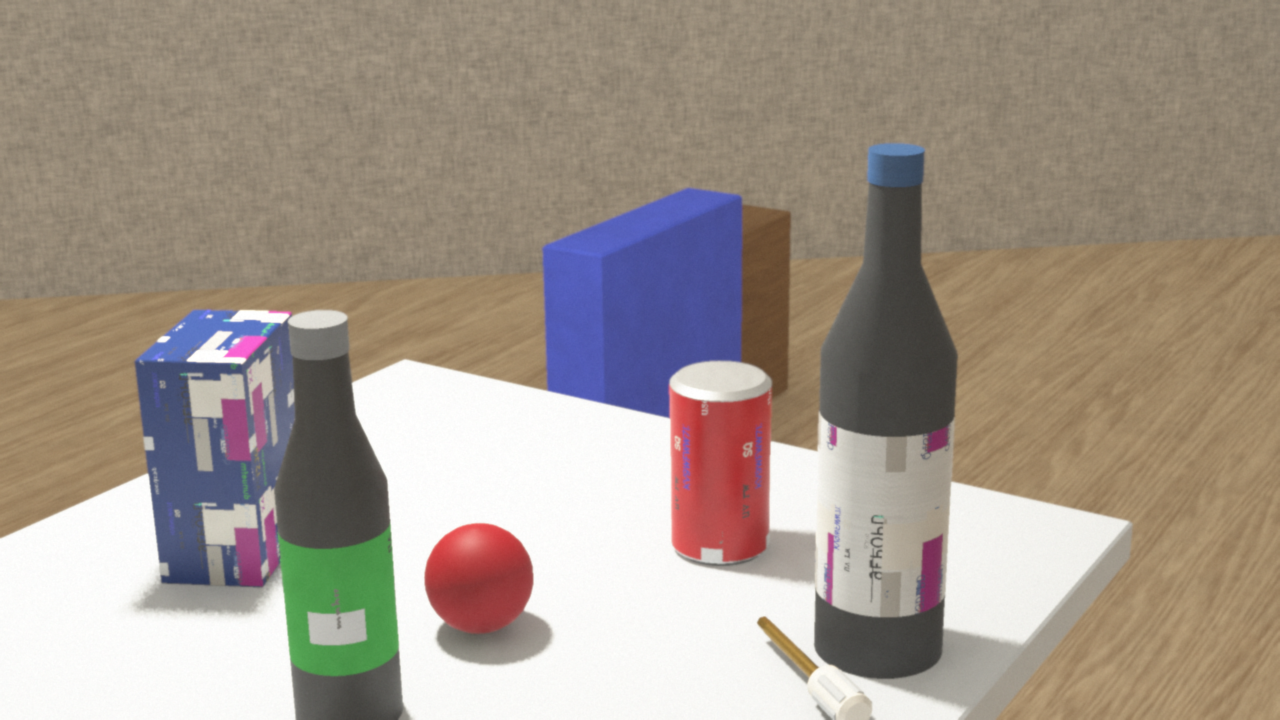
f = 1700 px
Checking: how far is the can located at (720, 462) from my camera right now? Use m.
=> 1.088
In this picture, how far from the camera is the bottle located at (335, 540)? Use m.
=> 0.886
Not the pixel distance, the real one: how far is the ball located at (478, 578) from the point at (770, 41)? Use m.
=> 3.613
Tell me: the ball located at (478, 578) or the point at (427, 294), which is nearer the camera?
=> ball located at (478, 578)
Which has more distance from the camera: the point at (859, 195) or the point at (222, 353)?
=> point at (859, 195)
What is the depth value of the point at (770, 41)? Use m.
=> 4.455
